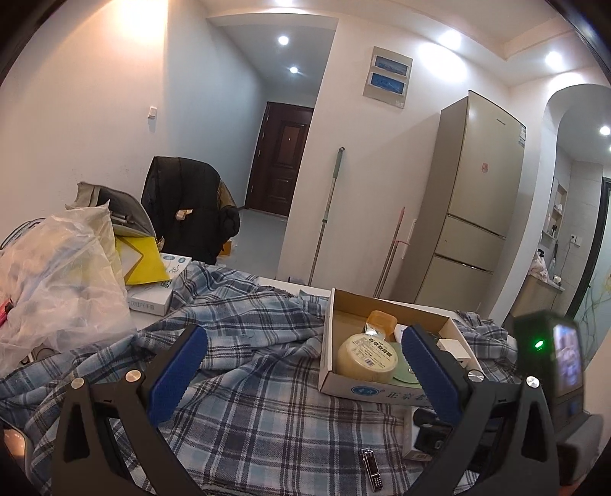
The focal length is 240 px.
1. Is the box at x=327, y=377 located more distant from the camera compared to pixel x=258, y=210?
No.
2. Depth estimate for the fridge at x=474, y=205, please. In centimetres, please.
110.0 centimetres or so.
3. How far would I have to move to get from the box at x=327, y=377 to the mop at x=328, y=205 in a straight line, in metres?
The distance is about 1.537 metres.
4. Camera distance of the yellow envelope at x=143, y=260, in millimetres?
Close to 329 millimetres.
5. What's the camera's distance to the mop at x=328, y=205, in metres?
Somewhere near 1.664 metres.
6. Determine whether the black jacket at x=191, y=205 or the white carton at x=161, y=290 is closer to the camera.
Looks like the white carton.
